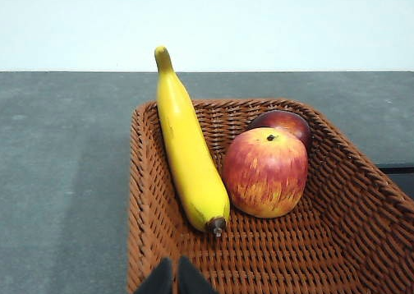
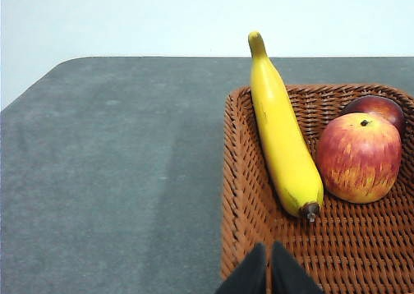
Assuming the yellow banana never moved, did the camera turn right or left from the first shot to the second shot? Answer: Left
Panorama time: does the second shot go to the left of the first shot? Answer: Yes
